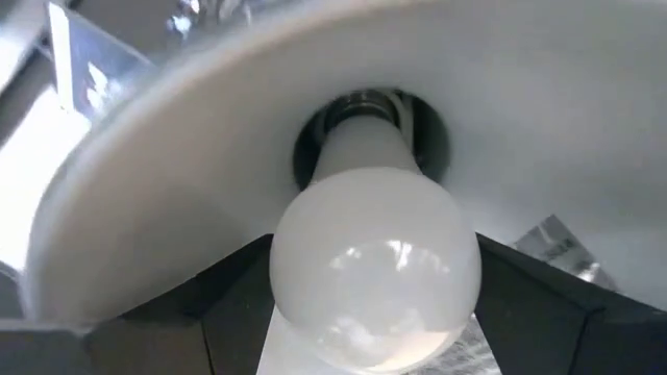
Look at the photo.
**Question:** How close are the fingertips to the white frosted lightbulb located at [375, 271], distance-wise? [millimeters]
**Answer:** 28 mm

